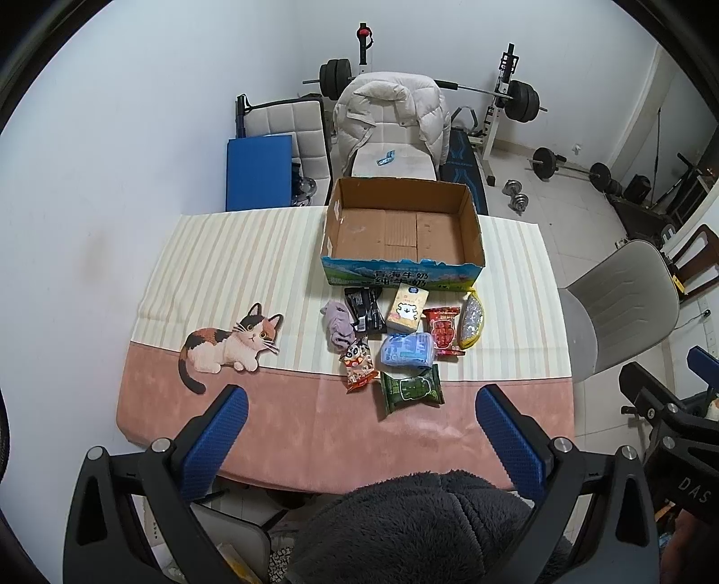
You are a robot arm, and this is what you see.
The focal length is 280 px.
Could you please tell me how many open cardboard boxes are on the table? There is one open cardboard box on the table.
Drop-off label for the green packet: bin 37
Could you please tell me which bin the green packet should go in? Bin 37
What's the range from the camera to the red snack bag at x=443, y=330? 54.8 centimeters
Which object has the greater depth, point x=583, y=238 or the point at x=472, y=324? Point x=583, y=238
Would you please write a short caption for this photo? Assorted packets sit in front of an empty box on a table in a room with gym equipment.
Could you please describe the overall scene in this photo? A table with a striped and pinkish-brown covering holds an open cardboard box and a small group of packaged items. Two dark gripper arms with blue pads reach in from the bottom of the view. Behind the table there are chairs and weightlifting equipment in a white-walled room.
